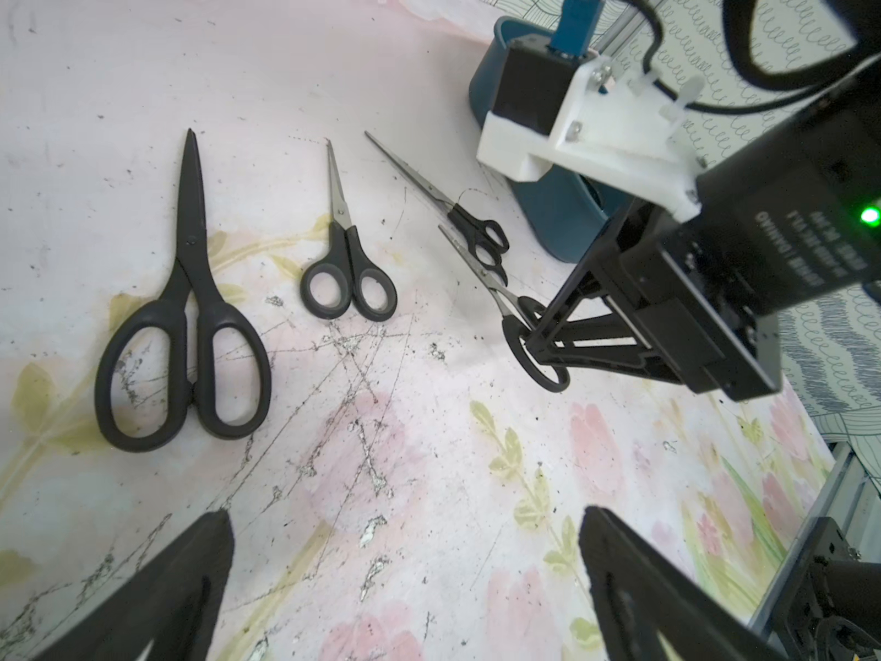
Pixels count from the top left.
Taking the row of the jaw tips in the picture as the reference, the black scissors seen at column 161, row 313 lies above it.
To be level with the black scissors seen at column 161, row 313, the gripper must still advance 98 millimetres.
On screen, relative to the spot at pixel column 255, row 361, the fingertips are lower.
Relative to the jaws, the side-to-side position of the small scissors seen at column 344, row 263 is 39 millimetres to the left.
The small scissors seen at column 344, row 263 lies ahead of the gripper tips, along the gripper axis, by 166 millimetres.
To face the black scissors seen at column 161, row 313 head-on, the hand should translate 117 millimetres to the left and 11 millimetres up.
